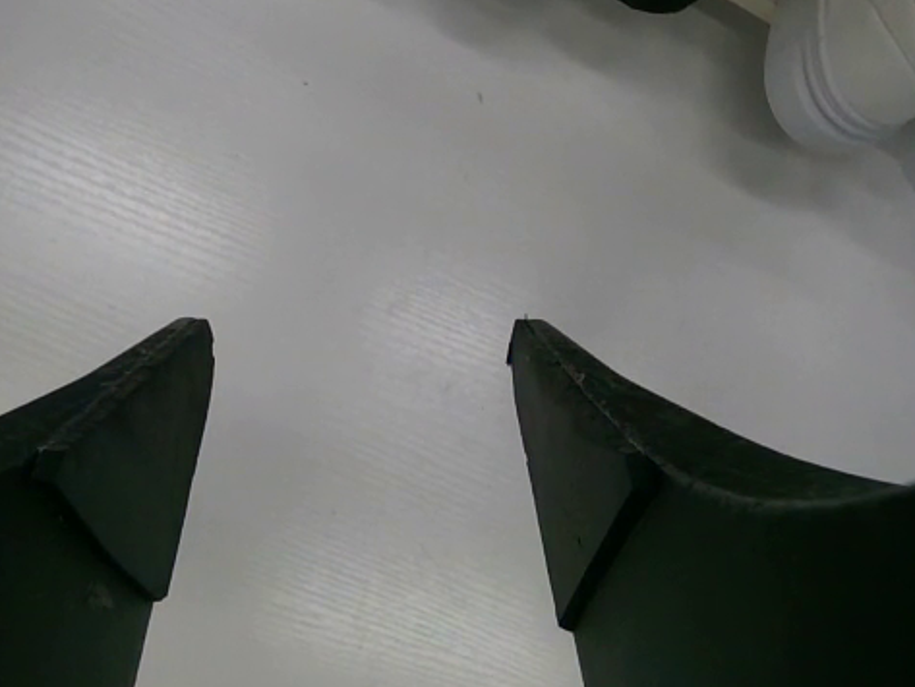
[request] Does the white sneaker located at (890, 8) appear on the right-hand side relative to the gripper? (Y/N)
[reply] Y
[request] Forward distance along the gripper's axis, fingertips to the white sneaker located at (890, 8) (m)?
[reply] 0.196 meters
